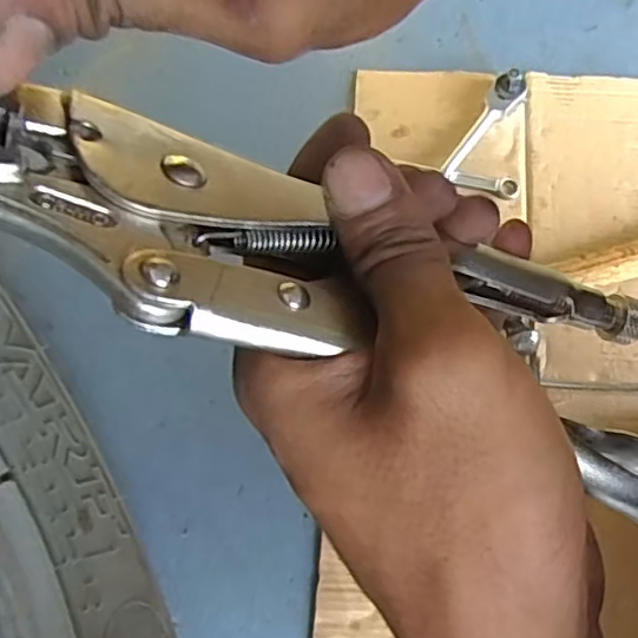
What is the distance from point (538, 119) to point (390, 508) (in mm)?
626

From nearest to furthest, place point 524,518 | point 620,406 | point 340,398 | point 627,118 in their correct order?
point 524,518, point 340,398, point 620,406, point 627,118

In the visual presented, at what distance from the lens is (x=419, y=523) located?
0.138 m

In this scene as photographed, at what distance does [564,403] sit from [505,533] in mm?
462

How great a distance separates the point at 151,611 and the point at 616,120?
607 mm

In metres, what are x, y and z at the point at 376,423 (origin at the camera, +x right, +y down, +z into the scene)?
(0.013, 0.023, 0.145)

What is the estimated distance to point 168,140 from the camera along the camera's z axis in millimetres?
185

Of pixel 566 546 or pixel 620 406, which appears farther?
pixel 620 406

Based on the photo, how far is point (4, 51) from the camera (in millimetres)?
135

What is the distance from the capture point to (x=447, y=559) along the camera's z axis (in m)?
0.135

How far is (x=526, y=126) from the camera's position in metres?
0.676

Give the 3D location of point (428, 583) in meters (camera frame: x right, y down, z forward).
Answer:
(0.024, 0.055, 0.137)

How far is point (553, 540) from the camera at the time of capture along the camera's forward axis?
0.440ft

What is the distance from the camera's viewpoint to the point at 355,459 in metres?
0.146

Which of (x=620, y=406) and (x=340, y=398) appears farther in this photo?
(x=620, y=406)

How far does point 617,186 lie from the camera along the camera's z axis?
0.639 metres

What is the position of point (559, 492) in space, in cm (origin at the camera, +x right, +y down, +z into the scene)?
(5.1, 3.7, 13.4)

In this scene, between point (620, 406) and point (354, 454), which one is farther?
point (620, 406)

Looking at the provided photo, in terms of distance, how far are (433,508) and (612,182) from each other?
59.9cm

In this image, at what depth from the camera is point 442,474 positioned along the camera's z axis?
0.448ft

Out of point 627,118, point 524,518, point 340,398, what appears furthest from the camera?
point 627,118

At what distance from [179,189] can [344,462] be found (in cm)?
7.8

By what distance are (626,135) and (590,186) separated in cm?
7.6
